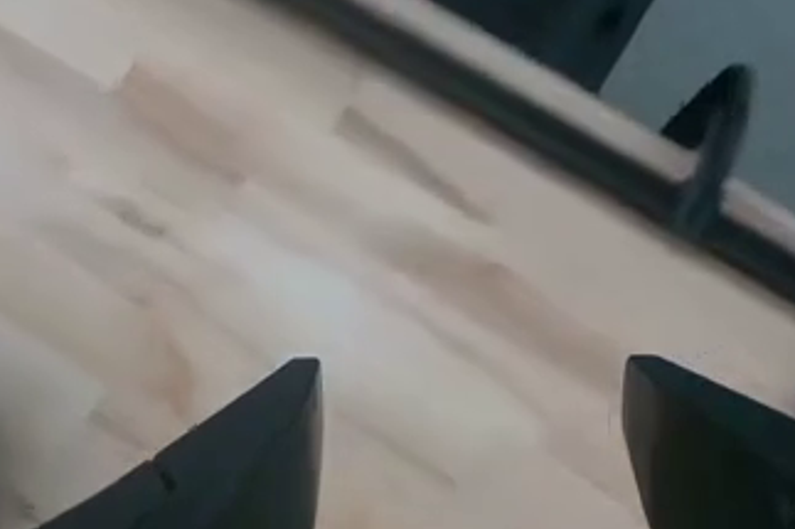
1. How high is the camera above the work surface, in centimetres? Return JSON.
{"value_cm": 42.6}
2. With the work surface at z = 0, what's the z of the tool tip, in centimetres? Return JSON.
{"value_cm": 31.5}
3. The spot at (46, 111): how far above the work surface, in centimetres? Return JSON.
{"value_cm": 0.0}
